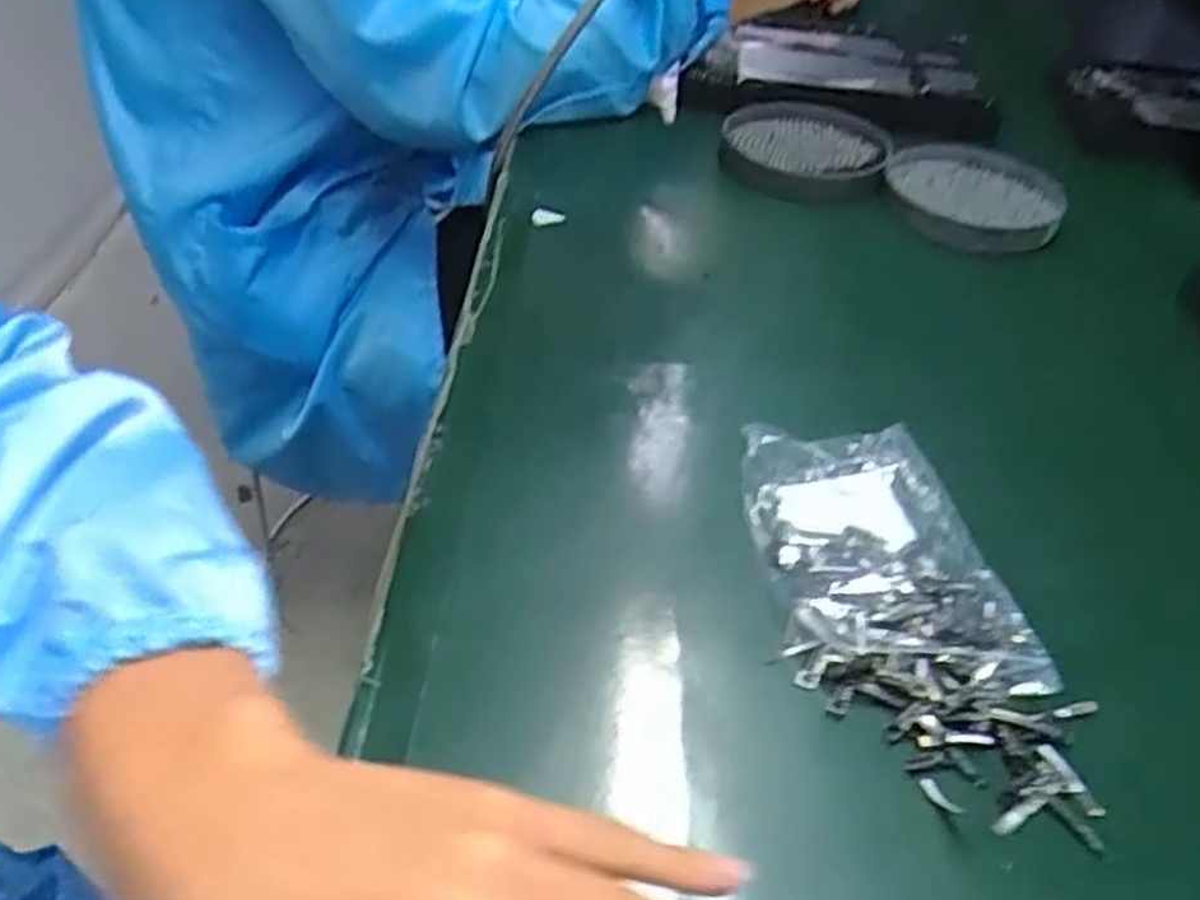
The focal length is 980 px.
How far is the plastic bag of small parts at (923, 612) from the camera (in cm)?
37.6
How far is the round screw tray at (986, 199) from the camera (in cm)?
66.2
